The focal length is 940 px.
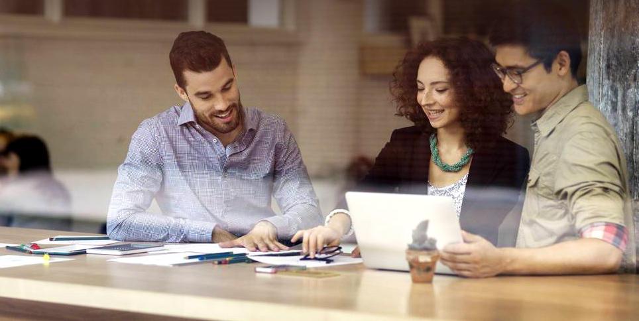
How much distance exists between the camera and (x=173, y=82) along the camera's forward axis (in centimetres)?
367

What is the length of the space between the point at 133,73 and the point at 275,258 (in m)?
1.61

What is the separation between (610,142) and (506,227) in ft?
2.13

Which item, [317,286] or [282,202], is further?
[282,202]

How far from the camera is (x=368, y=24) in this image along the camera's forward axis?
328 centimetres

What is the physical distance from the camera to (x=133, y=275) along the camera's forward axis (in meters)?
2.16

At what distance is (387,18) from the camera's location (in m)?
3.23

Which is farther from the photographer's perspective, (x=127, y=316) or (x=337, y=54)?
(x=337, y=54)

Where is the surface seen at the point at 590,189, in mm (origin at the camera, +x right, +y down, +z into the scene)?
(664, 71, 2295)

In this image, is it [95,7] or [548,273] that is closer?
[548,273]

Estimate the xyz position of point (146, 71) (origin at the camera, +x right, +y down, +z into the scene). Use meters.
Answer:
(-0.70, -0.36, 3.79)

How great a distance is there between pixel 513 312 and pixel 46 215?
3.02 metres

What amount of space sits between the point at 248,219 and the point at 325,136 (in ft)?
1.48

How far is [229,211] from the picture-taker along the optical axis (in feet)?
11.8

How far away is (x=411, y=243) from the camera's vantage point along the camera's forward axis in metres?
2.11

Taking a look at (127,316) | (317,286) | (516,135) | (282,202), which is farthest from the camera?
(282,202)

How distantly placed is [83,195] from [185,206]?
28.7 inches

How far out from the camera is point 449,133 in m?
3.04

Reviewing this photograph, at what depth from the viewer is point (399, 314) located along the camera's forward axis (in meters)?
1.66

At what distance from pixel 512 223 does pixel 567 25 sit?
2.08 ft

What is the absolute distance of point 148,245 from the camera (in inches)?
112

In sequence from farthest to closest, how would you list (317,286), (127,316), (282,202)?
(282,202) → (127,316) → (317,286)

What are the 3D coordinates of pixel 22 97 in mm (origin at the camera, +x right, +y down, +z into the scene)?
(-1326, -282, 4172)
